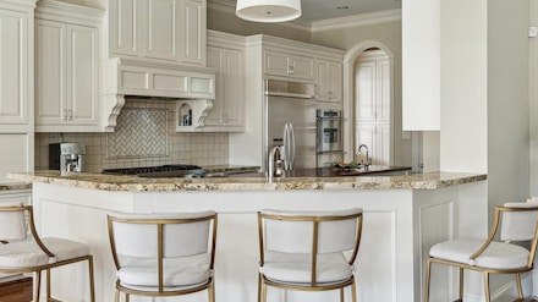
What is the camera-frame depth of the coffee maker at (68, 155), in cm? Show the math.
Edges: (48, 157), (85, 157)
Actual span parallel to the image plane ≈ 33.6 cm
Span in the image = 85 - 48 = 37 px
Focal length ≈ 560 px
Depth = focal length × actual span / span in the image = 560 × 33.6 / 37 = 508.5 cm
